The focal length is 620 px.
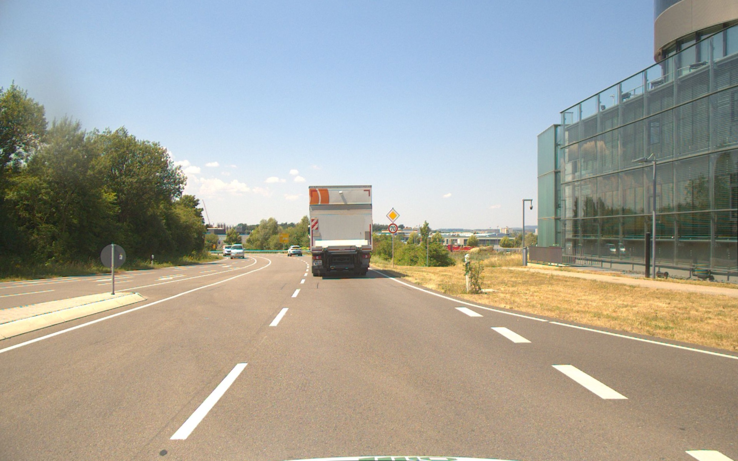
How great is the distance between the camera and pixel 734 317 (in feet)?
38.1

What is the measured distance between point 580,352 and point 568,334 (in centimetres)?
131

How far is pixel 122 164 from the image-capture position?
58.4 meters

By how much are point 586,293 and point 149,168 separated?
49396 mm

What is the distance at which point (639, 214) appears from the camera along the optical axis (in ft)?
96.2

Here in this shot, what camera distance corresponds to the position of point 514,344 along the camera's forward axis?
873cm

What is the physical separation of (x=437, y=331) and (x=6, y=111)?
33.8m

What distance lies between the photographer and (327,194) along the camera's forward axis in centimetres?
2453

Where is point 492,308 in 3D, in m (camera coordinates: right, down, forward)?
(2.43, 1.62, 12.84)

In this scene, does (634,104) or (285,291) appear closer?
(285,291)

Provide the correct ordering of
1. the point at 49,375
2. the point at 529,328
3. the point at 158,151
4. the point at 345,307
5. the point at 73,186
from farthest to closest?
1. the point at 158,151
2. the point at 73,186
3. the point at 345,307
4. the point at 529,328
5. the point at 49,375

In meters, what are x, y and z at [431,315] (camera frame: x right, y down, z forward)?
(1.07, 1.61, 11.75)

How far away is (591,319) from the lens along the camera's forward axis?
1119cm

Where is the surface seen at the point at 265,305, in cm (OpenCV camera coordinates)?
(-246, 169, 1389)

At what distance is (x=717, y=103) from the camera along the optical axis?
24347mm

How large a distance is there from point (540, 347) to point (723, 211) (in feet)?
61.7

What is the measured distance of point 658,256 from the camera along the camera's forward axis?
29.6 meters

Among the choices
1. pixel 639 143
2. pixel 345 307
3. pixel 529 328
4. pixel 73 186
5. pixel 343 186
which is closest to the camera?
pixel 529 328

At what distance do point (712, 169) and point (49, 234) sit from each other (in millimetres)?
41463

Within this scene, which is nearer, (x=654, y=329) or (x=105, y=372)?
(x=105, y=372)

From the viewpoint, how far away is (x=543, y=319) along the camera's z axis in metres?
11.2

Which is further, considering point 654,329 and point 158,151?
point 158,151

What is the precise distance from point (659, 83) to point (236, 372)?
27.3 meters
